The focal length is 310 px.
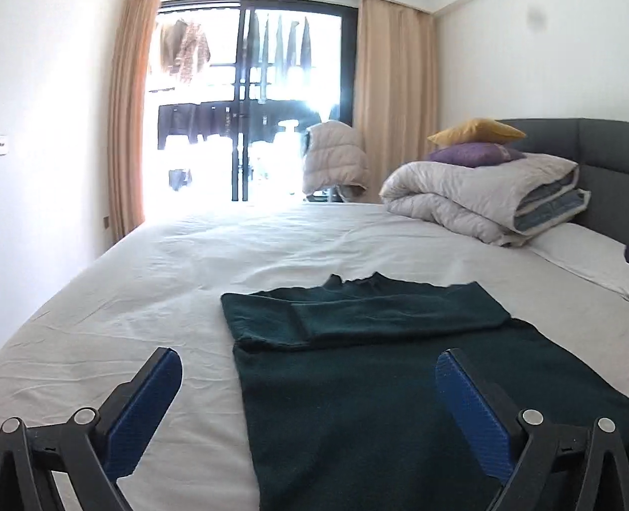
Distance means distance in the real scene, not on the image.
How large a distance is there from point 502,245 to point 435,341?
85.4cm

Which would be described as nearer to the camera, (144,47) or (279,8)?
(144,47)

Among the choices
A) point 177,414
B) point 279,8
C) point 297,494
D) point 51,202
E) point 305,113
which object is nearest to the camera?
point 297,494

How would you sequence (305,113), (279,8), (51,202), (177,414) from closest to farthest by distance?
(177,414), (51,202), (279,8), (305,113)

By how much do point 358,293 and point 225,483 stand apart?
1.353ft

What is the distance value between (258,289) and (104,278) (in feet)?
1.08

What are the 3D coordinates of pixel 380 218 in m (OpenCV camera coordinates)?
(0.303, -0.172, 1.406)

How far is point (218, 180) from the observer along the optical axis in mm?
3461

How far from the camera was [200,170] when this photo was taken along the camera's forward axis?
134.99 inches

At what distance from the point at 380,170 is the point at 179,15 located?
8.351 feet

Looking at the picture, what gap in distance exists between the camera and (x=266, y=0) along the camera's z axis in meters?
2.14

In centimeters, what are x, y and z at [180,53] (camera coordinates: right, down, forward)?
(-128.3, -196.0, 232.9)

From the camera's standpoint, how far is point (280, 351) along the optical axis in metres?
0.36

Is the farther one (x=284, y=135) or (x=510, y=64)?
(x=284, y=135)

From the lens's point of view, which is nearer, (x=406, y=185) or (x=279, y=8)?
(x=406, y=185)

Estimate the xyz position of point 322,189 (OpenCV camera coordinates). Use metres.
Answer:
(0.058, -0.512, 2.364)

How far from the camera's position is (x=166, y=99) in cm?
300.7

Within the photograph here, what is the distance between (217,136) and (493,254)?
10.813 ft

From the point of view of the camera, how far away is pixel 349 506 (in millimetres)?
175

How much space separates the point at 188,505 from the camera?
0.17 meters

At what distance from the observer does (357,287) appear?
581mm

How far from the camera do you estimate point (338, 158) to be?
228.4cm

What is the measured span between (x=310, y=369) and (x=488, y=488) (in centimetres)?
23.2
